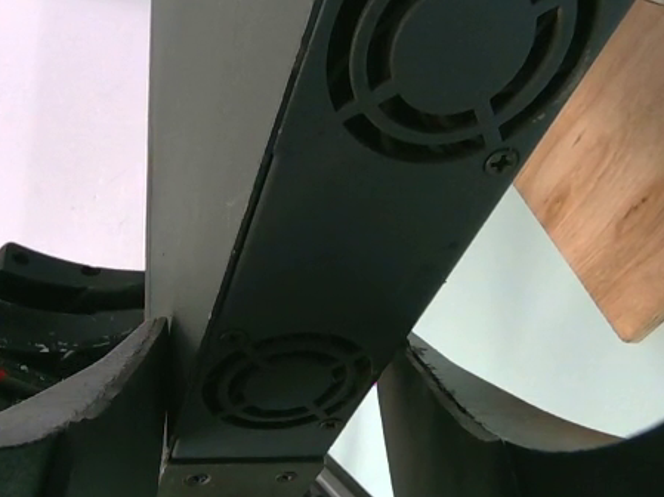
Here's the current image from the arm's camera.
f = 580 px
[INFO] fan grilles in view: yes
